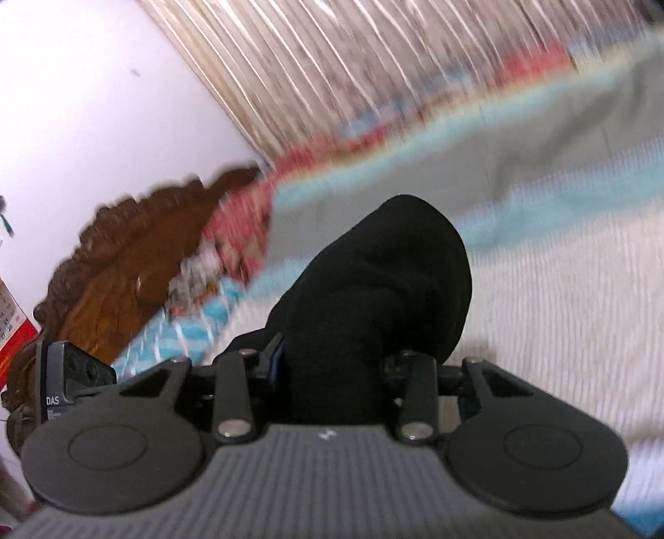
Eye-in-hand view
The white wall at (83,104) appears at a camera distance of 85.1 cm.
The pants at (382,282) lie at roughly 11.8 cm from the camera.
Of point (219,82) and point (315,241), the camera is farther from point (219,82).
The depth at point (164,106) is 112.8 cm.
Measured in 3D, the distance from the pants at (382,282) to point (164,106) is 144.8 cm.
The depth at point (419,173) is 56.5 cm.
Between point (219,82) and the white wall at (83,104), the distance is 68.6 cm.
